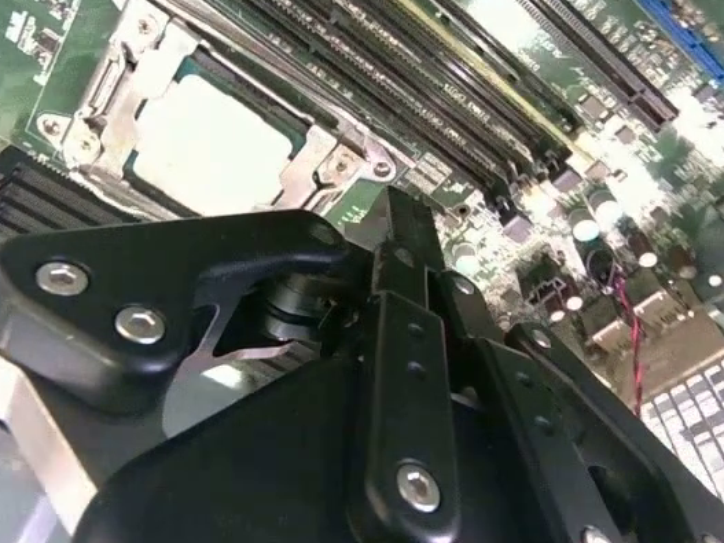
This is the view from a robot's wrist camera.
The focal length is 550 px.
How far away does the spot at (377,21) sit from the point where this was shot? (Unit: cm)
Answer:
It's roughly 15.0 cm from the lens.
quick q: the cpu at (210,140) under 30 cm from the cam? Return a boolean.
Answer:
True
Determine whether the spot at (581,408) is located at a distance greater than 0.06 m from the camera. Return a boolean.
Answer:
True
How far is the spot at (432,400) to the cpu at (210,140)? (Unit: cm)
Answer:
It's about 12.4 cm.
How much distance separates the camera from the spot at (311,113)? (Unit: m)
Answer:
The spot at (311,113) sits about 0.168 m away.
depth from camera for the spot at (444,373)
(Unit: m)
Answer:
It's 0.086 m away.
